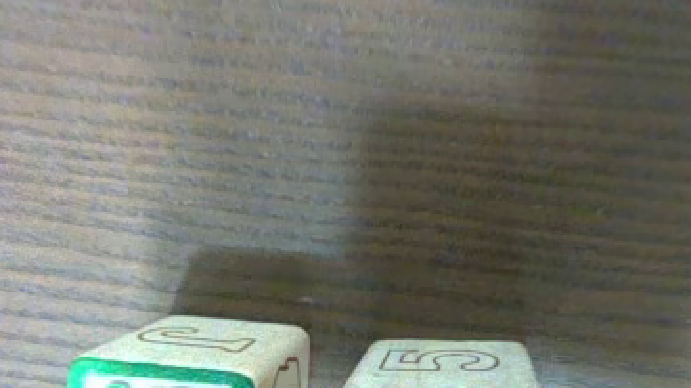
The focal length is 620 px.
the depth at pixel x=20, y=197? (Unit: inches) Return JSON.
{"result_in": 5.2}
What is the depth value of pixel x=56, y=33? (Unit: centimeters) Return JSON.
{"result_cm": 13.1}
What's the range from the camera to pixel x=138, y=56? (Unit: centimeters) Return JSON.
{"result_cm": 12.8}
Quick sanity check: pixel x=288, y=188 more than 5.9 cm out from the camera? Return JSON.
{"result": true}
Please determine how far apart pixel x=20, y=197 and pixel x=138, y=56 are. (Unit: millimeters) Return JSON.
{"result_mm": 37}
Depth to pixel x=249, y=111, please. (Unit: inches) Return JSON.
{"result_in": 4.9}
